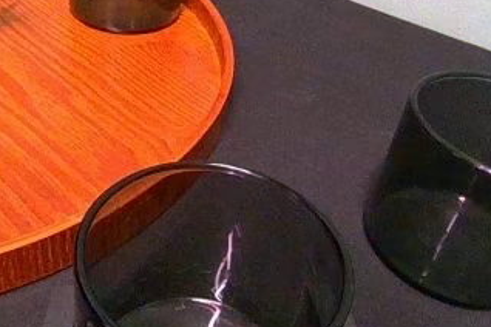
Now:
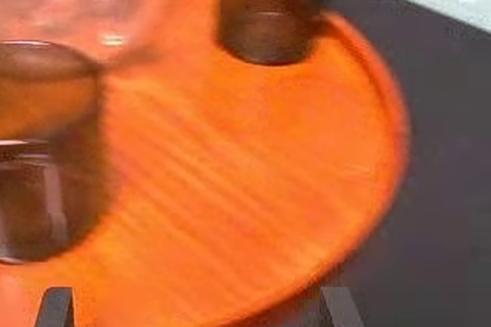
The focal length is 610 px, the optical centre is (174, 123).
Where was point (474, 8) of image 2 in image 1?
out of view
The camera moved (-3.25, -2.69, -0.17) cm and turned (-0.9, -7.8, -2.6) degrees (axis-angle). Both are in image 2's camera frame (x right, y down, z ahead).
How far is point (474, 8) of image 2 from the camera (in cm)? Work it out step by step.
Same point in image 1: out of view, so can't triangulate
Depth ≈ 42.6 cm
